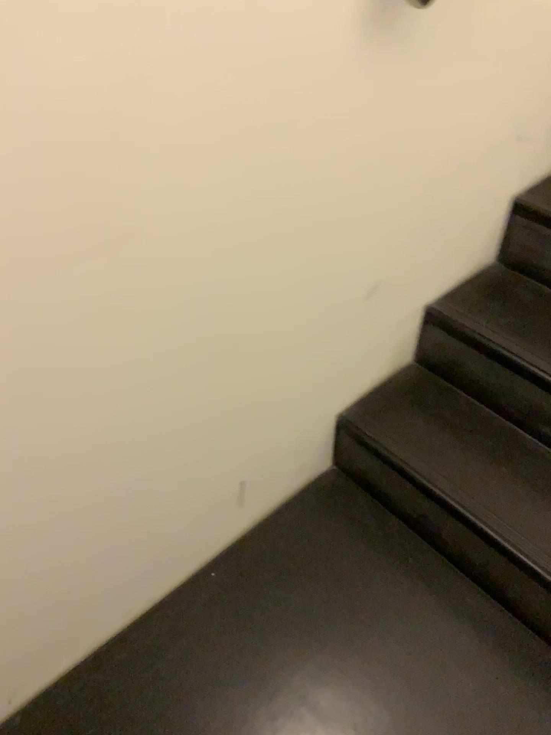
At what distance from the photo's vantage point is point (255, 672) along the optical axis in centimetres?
115

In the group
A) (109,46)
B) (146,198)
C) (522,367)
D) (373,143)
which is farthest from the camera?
(522,367)

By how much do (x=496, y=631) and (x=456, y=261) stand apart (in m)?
0.79

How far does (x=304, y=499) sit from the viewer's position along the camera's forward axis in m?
1.43

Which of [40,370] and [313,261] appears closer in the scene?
[40,370]

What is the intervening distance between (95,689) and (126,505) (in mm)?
395

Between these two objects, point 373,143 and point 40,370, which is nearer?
point 40,370

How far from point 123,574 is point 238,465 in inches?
11.2

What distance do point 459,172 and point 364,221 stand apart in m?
0.27

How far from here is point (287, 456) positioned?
132 centimetres

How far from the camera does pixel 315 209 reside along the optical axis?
950 millimetres

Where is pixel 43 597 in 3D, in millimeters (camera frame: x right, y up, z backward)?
(-370, -379, -987)

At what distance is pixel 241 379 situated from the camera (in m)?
1.05

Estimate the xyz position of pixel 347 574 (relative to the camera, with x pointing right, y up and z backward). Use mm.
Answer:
(153, -449, -1292)

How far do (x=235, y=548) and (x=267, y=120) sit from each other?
903mm

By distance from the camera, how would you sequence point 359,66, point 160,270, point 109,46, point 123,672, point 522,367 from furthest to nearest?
point 522,367 > point 123,672 > point 359,66 > point 160,270 > point 109,46

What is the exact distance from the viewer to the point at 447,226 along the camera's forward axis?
50.7 inches

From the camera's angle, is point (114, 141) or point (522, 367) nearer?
point (114, 141)

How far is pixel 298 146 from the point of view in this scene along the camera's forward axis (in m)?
0.85

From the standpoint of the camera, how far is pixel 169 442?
39.6 inches

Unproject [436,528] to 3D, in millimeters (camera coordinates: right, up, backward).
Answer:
(337, -351, -1286)

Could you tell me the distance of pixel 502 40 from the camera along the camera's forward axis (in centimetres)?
106

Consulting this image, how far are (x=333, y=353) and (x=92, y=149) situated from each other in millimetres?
693
